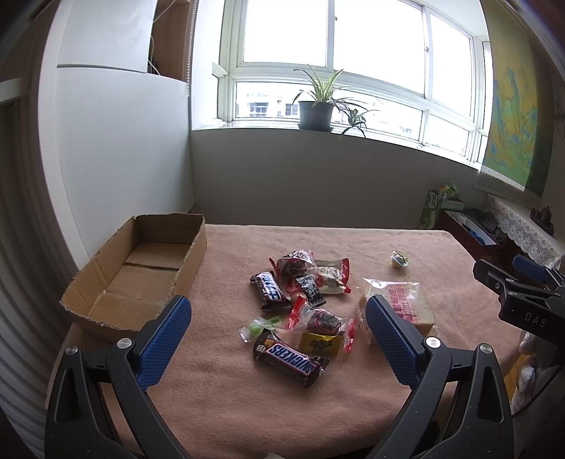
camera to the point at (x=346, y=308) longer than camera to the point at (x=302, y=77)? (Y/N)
N.
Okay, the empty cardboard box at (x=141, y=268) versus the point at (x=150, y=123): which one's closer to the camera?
The empty cardboard box at (x=141, y=268).
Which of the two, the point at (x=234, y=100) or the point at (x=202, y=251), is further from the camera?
The point at (x=234, y=100).
